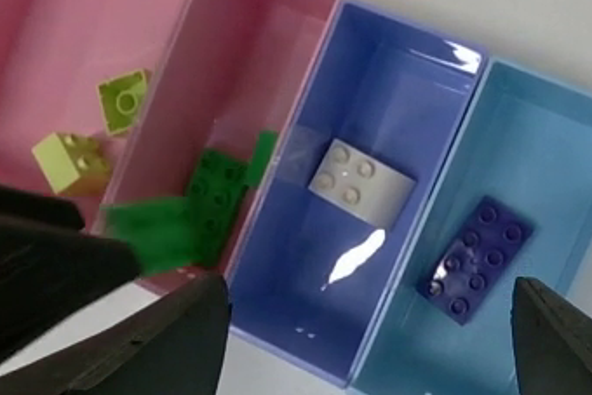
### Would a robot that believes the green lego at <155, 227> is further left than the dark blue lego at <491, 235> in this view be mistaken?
no

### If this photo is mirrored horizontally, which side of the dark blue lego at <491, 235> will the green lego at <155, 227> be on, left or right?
right

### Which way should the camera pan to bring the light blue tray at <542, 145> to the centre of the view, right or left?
right

